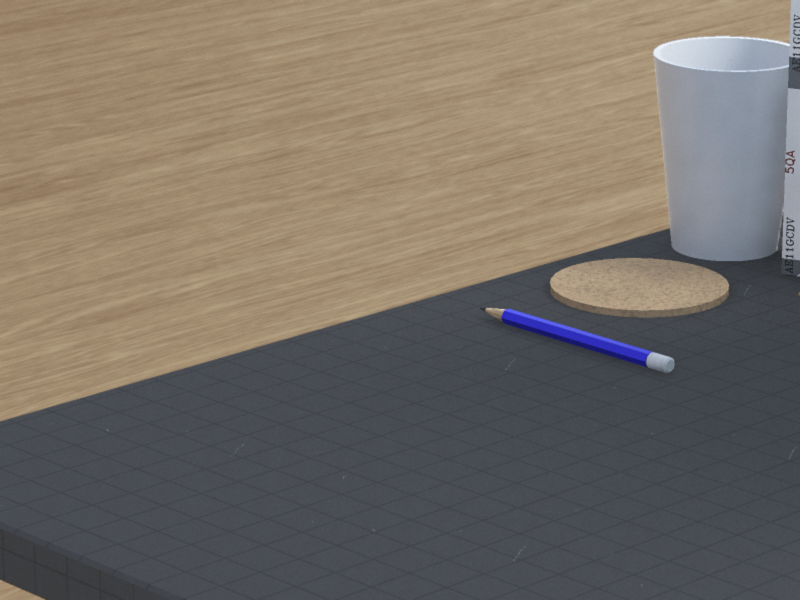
### distance the cup at (724, 144) and the pencil at (583, 339)
approximately 0.19 m

### The pencil at (583, 339) closer than 4 m to the lens?
yep

### Could you tell me how far apart point (519, 28) and the coaster at (639, 287) really are?
approximately 4.67 m

### What depth would a depth sensor at the camera report for the cup at (724, 144)?
approximately 1.93 m

### What depth does the camera see the coaster at (639, 287) at?
approximately 1.90 m

### Range to point (713, 110)?
approximately 1.92 m

